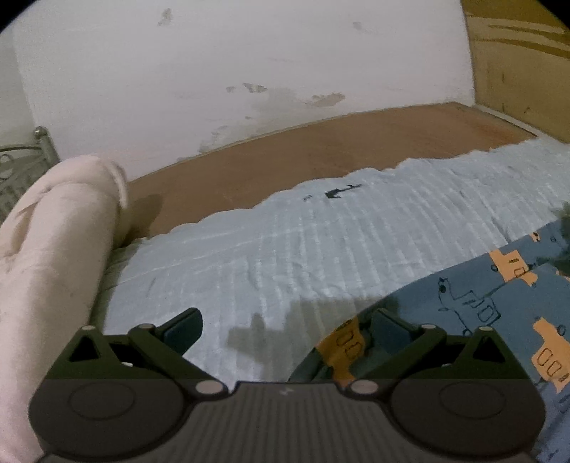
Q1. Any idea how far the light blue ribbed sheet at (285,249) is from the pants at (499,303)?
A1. 0.258 m.

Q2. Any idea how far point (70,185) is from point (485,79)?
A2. 1.629 m.

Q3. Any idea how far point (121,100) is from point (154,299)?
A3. 1.160 m.

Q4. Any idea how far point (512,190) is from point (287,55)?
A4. 1.008 m.

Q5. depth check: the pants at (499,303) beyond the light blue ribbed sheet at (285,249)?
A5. No.

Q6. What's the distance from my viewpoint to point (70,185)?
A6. 0.407 m.

